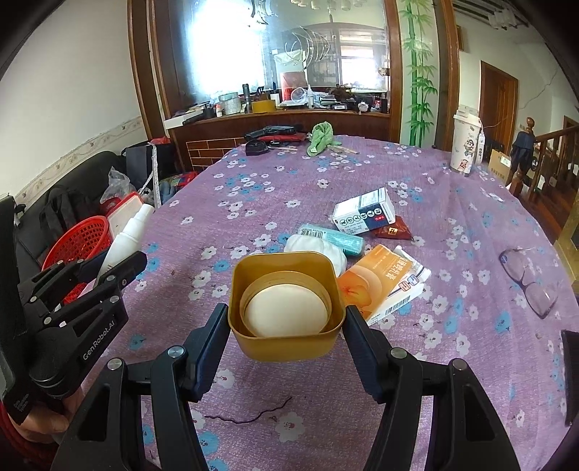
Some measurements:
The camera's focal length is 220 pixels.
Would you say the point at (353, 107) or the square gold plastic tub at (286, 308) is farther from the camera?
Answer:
The point at (353, 107), it's more distant.
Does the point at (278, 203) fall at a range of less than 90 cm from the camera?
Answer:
yes
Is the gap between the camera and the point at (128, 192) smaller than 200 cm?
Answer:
yes
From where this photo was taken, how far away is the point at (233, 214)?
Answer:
Estimated at 36.7 cm.
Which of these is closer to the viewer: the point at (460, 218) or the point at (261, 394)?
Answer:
The nearer one is the point at (261, 394).
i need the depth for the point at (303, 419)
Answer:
Roughly 13.8 cm from the viewpoint.
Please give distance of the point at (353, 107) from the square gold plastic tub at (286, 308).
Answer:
That's roughly 87.2 cm.
